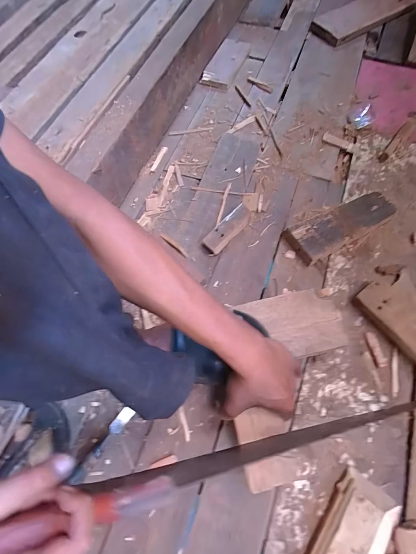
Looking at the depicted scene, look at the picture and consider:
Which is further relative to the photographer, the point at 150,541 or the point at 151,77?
the point at 151,77

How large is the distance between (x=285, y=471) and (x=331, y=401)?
153 millimetres

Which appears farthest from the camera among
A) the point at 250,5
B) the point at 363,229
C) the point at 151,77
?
the point at 250,5

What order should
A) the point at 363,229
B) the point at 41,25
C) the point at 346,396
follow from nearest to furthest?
1. the point at 346,396
2. the point at 363,229
3. the point at 41,25

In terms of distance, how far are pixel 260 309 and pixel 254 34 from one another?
0.88 m

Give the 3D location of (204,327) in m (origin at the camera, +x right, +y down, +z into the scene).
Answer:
(-0.004, 0.055, 0.305)

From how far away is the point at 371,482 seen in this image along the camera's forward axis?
1.352ft

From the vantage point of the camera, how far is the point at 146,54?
0.66 meters

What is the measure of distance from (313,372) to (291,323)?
0.10 meters

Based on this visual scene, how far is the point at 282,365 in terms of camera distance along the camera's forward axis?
1.218 feet

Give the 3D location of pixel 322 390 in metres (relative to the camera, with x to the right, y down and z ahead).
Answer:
(0.194, 0.192, 0.476)

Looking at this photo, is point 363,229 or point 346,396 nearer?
point 346,396

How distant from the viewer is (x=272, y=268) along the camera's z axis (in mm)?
568

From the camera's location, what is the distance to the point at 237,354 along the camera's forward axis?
0.32 metres

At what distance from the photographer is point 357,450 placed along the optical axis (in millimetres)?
437

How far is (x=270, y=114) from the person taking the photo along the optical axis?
2.403 feet

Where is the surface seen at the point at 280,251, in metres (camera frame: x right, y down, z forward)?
(0.149, -0.053, 0.583)

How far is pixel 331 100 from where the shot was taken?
74.4 centimetres

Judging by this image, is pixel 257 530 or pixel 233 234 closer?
pixel 257 530

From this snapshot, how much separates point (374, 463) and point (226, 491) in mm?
230

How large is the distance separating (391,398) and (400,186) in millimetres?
450

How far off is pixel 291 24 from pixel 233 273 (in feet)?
2.78

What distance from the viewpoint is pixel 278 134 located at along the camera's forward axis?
70.3cm
